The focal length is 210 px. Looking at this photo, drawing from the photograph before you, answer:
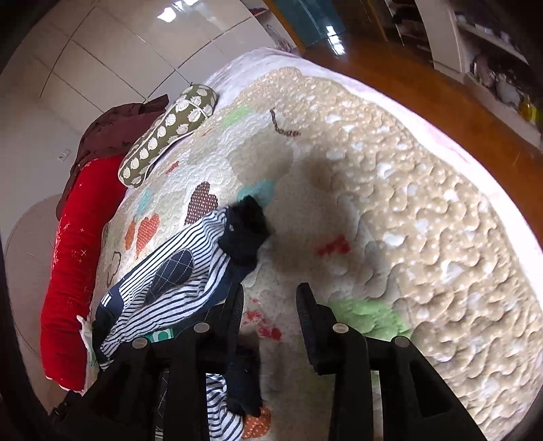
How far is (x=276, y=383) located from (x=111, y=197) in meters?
0.880

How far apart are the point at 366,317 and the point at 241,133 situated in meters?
0.310

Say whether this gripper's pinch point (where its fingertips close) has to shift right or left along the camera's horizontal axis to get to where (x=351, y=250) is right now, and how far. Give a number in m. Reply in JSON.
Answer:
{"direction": "right", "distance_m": 0.059}

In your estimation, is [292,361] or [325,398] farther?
[292,361]

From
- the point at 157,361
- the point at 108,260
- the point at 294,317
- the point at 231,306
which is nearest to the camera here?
the point at 157,361

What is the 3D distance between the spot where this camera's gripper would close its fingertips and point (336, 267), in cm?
5.1

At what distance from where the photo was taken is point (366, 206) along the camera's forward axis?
0.476 ft

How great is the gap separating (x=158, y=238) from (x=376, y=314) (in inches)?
13.27

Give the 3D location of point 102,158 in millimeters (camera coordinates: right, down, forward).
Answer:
(-715, -323, 649)

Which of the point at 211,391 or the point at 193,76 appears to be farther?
the point at 193,76

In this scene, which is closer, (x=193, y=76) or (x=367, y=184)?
(x=367, y=184)

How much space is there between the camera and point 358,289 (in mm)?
128

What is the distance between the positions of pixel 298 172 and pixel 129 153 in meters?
0.672

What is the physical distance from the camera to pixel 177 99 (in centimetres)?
43.4

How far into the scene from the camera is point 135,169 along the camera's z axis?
547 millimetres

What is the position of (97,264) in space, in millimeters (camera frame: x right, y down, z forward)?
(-619, 113, 568)

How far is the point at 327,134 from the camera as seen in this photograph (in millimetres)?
193

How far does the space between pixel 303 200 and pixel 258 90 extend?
1.183 ft

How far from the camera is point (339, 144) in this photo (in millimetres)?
180

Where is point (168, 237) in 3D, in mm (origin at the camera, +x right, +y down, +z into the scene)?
(-158, 7, 306)

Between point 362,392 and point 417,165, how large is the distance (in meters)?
0.165

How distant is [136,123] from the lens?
0.662m

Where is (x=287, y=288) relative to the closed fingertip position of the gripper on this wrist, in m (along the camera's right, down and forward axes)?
(0.014, 0.006, 0.028)

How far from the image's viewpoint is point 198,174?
330 mm

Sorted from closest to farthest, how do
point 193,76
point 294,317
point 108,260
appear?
point 294,317 → point 108,260 → point 193,76

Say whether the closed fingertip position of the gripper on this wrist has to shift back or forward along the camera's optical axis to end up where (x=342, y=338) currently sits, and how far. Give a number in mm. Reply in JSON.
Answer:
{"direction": "back", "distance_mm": 59}

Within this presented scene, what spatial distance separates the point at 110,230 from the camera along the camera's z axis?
592 millimetres
